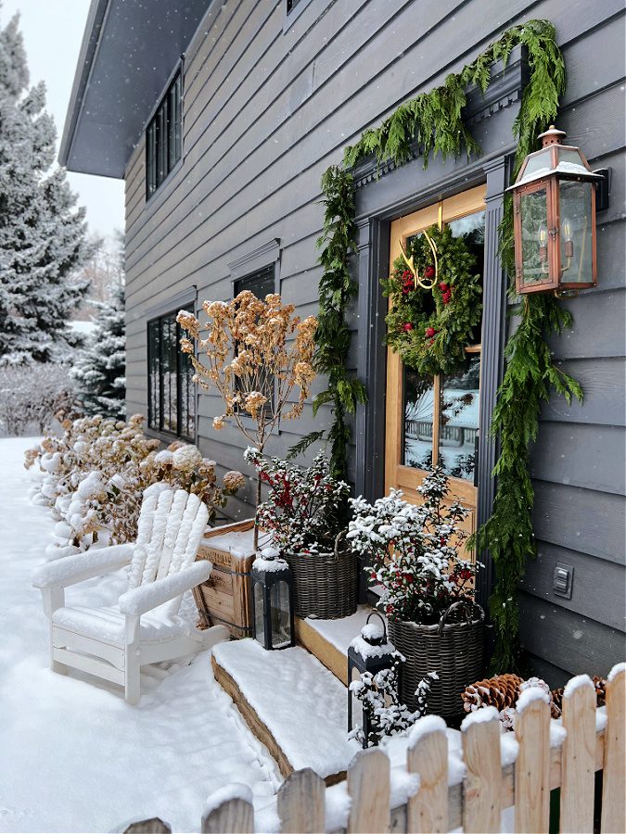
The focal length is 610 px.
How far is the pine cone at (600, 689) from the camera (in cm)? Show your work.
Opposite edges: (598, 675), (602, 706)
Physical size ~ 9.0 cm
Size in the image = sqrt((602 - 598)**2 + (706 - 675)**2) = 31 px
Distance = focal length * physical size / size in the image = 610 * 9.0 / 31 = 177.1 cm
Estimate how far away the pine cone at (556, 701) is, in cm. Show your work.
Opposite edges: (557, 688), (557, 718)
Physical size ~ 9.2 cm
Size in the image = 718 - 688 = 30 px
Distance = focal length * physical size / size in the image = 610 * 9.2 / 30 = 187.1 cm
